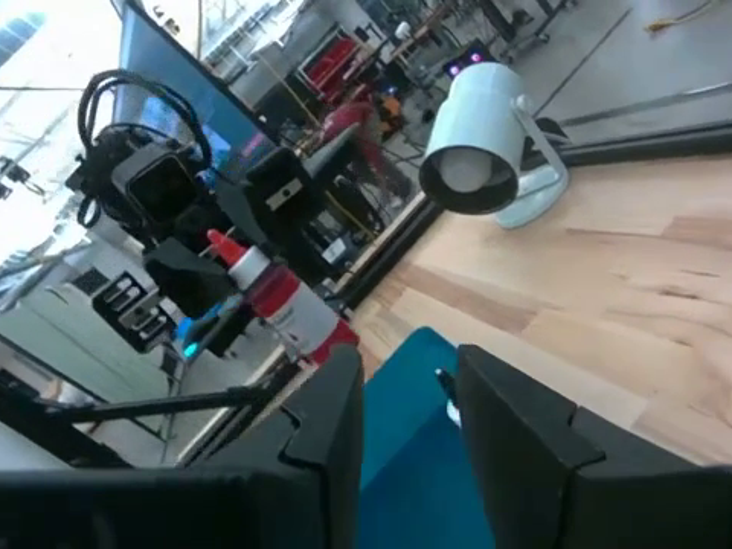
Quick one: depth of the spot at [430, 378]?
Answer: The spot at [430, 378] sits about 45.4 centimeters away.
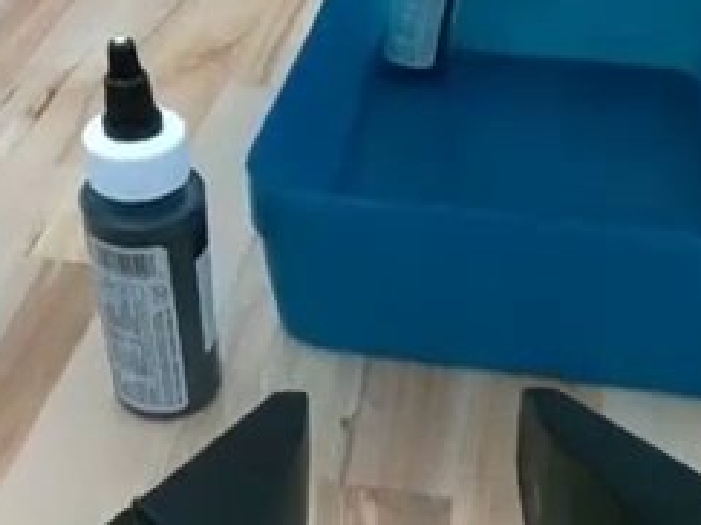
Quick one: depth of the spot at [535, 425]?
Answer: The spot at [535, 425] sits about 9.7 centimeters away.
